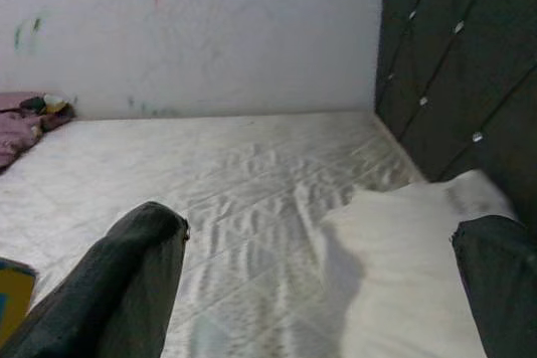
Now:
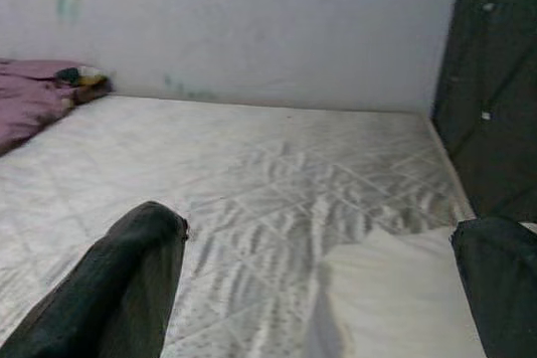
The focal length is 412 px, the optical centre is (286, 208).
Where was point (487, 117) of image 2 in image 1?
[424, 102]
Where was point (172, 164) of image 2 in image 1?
[158, 172]
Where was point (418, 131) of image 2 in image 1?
[366, 123]
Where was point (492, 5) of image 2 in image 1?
[415, 13]
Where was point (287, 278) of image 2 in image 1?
[289, 246]
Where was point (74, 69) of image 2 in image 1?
[39, 98]
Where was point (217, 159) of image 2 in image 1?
[199, 164]
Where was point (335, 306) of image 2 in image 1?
[347, 243]
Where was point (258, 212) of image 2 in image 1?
[250, 201]
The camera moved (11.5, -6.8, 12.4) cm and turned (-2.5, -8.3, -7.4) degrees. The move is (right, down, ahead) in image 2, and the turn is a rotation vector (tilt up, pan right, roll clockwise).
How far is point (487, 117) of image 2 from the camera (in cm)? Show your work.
Same point in image 1: (424, 102)
Lens distortion: small
With the camera's turn undone = (424, 102) rotated by (2.5, 8.3, 7.4) degrees = (511, 99)
Parallax in x = 511 − 487 = 24 px
Pixels from centre = 511 − 286 = 225 px
Depth = (focal length × move right − pixels from centre × move ahead) / parallax = (412 × 11.5 − 225 × 12.4) / 24 = (4738 − 2790) / 24 = 1948 / 24 = 81.2 cm
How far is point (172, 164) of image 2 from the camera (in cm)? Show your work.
Same point in image 1: (158, 172)
Lens distortion: small
With the camera's turn undone = (158, 172) rotated by (2.5, 8.3, 7.4) degrees = (227, 143)
Parallax in x = 227 − 172 = 55 px
Pixels from centre = 227 − 286 = -59 px
Depth = (focal length × move right − pixels from centre × move ahead) / parallax = (412 × 11.5 − (-59) × 12.4) / 55 = (4738 − (-731.6)) / 55 = 5469.6 / 55 = 99.4 cm
